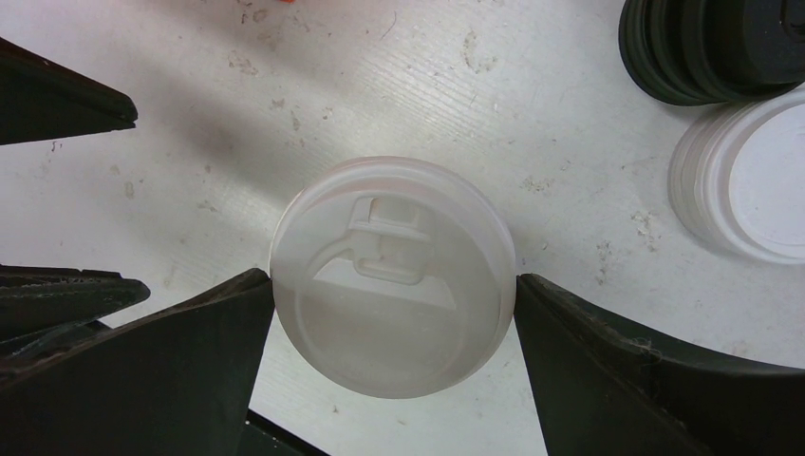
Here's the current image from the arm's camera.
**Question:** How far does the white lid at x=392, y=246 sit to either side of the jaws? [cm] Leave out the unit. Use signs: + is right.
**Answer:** 0.1

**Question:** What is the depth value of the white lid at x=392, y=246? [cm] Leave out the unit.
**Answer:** 12.8

